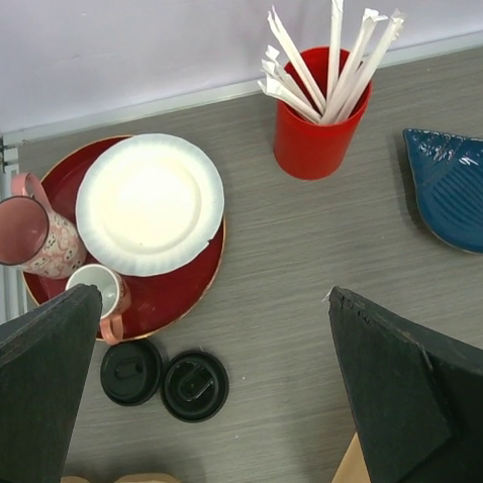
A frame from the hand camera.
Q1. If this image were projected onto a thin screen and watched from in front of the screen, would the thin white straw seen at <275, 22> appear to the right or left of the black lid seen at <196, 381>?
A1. right

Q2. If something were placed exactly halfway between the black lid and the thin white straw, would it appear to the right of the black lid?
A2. yes

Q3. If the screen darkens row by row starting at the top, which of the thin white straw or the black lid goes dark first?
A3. the thin white straw

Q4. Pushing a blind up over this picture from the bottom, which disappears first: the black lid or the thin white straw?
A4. the black lid

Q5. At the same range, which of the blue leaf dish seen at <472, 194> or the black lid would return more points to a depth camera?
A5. the blue leaf dish

